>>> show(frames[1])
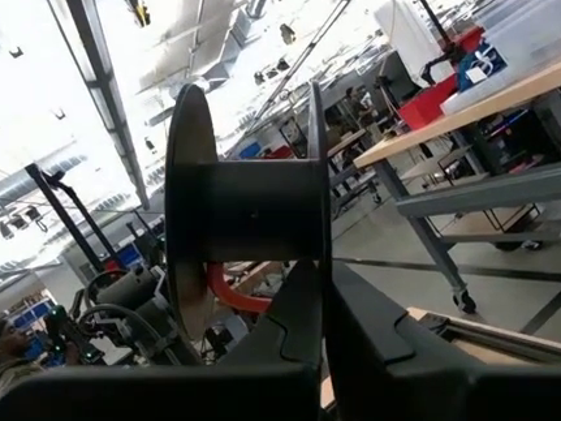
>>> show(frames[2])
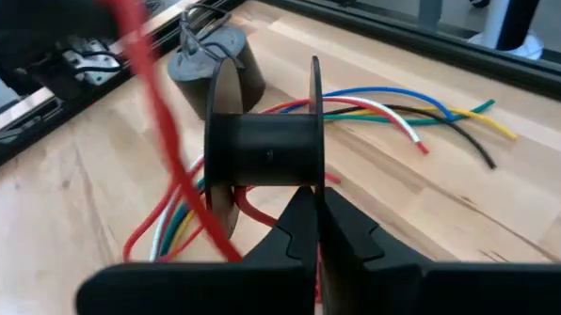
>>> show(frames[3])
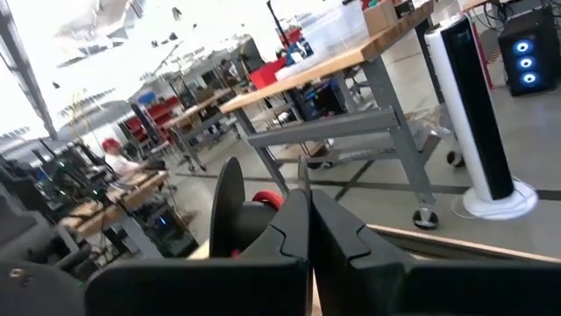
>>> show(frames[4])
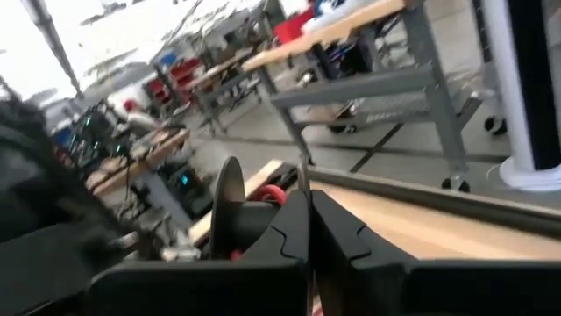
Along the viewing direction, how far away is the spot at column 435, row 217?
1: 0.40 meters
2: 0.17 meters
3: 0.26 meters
1
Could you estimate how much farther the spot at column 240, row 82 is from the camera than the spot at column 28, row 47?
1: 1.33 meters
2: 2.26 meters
1
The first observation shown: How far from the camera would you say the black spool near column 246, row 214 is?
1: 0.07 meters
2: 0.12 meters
2
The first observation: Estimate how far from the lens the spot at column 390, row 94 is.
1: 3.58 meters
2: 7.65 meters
1
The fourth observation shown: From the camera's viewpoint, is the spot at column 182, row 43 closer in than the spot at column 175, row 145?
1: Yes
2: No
2
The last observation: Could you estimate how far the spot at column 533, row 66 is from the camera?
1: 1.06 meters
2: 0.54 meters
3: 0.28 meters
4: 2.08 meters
1
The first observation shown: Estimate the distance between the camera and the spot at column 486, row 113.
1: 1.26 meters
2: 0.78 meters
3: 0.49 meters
1
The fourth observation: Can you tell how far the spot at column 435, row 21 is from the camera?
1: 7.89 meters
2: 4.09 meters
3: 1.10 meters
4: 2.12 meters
2
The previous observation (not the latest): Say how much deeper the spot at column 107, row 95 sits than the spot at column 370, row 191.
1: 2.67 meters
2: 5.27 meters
1
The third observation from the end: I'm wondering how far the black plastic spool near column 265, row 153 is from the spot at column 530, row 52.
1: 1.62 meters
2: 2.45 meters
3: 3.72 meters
1
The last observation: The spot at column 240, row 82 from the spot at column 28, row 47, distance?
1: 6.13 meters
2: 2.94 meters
2
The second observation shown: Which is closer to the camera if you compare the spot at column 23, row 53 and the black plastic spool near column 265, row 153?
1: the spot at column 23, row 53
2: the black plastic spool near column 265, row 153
2
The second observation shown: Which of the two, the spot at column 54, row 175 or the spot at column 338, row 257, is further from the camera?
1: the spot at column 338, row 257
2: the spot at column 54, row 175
2
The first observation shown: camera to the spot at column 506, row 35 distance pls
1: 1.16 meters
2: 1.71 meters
1
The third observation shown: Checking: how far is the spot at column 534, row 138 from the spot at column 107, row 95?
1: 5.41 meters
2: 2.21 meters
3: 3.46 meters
1
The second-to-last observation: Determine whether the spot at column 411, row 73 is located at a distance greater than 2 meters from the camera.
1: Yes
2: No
1
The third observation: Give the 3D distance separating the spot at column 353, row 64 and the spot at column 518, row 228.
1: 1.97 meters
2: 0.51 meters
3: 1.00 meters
3
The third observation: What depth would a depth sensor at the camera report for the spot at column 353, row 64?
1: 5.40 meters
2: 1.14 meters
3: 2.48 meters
2
